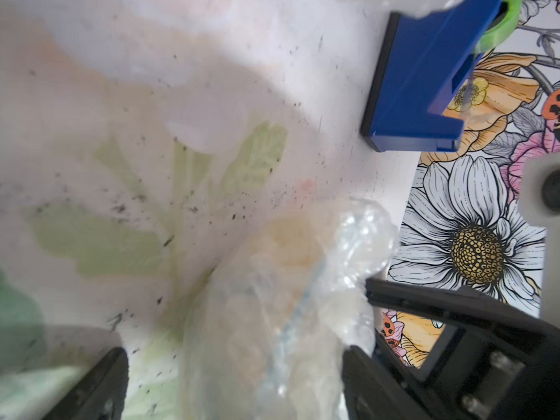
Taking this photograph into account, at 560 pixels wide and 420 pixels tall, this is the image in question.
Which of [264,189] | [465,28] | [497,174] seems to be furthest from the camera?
[497,174]

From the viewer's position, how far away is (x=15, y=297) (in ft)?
0.18

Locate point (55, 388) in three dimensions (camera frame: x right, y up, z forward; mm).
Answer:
(-65, -48, 68)

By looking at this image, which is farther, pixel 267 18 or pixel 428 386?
pixel 428 386

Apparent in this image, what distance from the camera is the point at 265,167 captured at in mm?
127

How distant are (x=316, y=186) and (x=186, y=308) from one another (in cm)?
10.9

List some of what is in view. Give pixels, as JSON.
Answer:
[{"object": "bubble wrap", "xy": [270, 353]}]

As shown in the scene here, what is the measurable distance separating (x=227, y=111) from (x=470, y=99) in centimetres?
62.9

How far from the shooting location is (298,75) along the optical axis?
0.13 metres

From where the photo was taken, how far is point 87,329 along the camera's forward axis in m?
0.07

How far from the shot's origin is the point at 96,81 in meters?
0.06

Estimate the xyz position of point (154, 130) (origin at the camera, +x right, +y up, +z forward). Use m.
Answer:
(-0.038, 0.022, 0.076)

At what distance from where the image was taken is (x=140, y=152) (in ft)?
0.24

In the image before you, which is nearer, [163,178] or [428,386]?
[163,178]

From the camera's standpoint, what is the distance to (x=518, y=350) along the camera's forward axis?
0.13 meters

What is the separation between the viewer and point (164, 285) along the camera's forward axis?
9.3 centimetres

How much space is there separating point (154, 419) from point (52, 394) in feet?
0.17

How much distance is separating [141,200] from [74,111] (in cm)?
2.8
